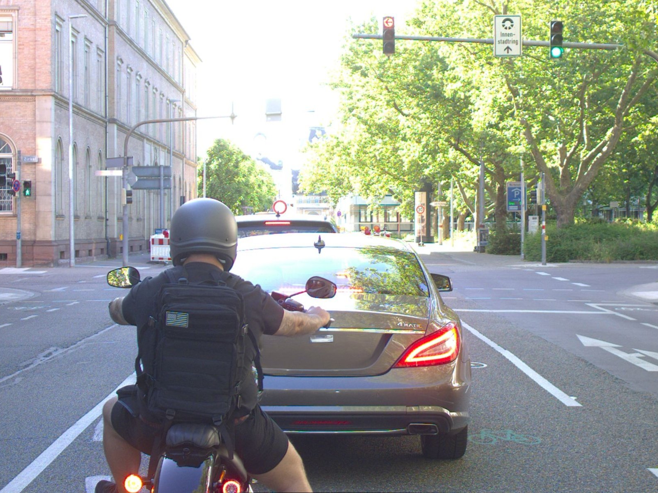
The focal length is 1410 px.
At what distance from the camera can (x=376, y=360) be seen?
316 inches

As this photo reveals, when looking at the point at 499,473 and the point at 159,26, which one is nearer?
the point at 499,473

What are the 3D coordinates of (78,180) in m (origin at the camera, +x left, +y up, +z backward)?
(9.10, 2.39, -51.17)

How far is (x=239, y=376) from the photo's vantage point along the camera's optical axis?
4.94 metres

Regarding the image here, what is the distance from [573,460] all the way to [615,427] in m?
1.45

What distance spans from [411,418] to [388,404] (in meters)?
0.19

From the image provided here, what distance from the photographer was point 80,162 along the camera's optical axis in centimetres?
5154

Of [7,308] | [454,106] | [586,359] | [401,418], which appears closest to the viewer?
[401,418]

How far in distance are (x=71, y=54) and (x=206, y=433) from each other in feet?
155

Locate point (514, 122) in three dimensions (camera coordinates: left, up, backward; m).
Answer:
(-7.29, 4.85, -55.48)

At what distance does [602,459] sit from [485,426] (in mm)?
993

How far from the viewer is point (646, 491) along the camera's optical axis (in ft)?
26.7

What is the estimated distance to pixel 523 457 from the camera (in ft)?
30.8

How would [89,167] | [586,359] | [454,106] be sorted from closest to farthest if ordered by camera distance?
[586,359] → [89,167] → [454,106]

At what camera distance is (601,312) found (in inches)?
984

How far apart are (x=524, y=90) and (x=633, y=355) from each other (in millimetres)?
39325

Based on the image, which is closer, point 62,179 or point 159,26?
point 62,179

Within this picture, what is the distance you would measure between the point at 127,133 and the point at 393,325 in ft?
176

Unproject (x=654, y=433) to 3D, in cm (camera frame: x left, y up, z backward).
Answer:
(-240, -137, -1040)

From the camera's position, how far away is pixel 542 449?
31.3 ft

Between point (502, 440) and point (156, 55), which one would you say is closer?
point (502, 440)

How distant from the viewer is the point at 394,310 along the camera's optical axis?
26.3ft

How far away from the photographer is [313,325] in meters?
5.52
